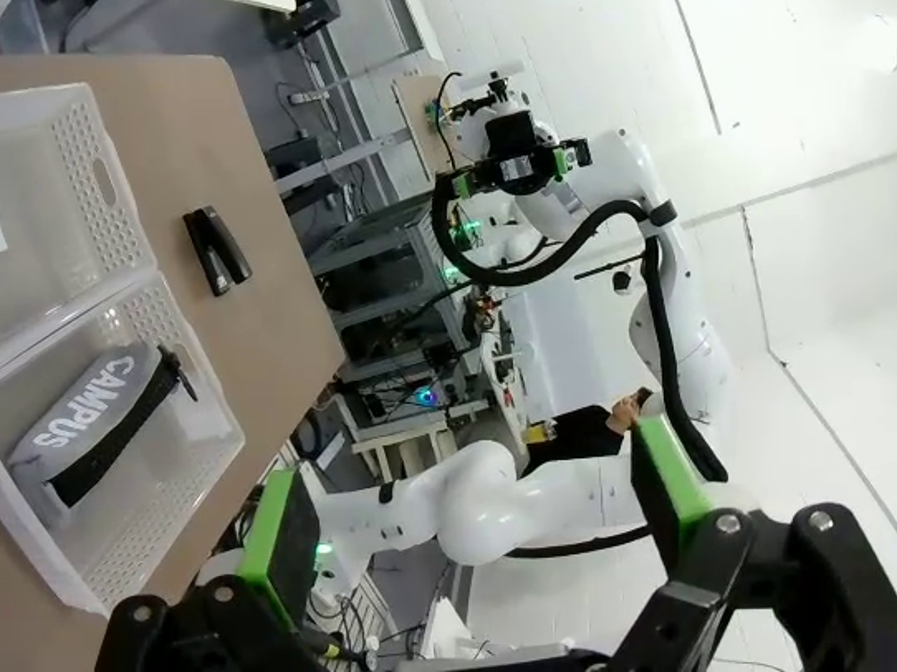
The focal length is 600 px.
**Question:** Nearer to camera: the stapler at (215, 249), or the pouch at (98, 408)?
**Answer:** the pouch

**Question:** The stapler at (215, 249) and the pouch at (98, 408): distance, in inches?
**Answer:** about 11.7 in

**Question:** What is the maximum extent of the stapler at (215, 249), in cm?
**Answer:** about 10.6 cm

